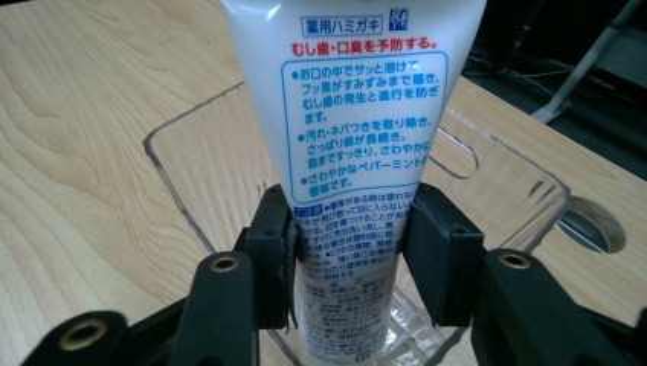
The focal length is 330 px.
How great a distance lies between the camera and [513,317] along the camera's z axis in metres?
0.055

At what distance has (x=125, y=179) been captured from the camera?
0.754 feet

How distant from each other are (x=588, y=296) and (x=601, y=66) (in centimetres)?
140.6

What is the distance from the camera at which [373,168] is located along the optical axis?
7.8 centimetres

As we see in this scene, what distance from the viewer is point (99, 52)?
1.050ft

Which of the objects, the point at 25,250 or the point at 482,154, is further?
the point at 25,250

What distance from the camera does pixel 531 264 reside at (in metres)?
0.066

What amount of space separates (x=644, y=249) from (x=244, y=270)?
29.2cm

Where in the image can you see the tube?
(354, 115)

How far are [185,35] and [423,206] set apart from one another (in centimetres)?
36.2

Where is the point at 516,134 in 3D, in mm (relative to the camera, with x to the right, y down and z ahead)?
(176, -45, 299)

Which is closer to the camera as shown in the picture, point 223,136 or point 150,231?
point 223,136

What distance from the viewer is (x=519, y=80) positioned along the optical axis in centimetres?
155.4

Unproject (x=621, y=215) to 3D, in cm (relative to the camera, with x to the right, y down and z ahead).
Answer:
(22.5, 2.4, 24.7)

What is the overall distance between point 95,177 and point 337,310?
0.215 metres

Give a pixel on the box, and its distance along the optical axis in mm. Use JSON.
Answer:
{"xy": [525, 189], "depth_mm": 109}

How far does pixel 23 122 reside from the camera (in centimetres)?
25.3

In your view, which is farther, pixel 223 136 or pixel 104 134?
pixel 104 134

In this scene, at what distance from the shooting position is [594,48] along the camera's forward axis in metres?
1.177
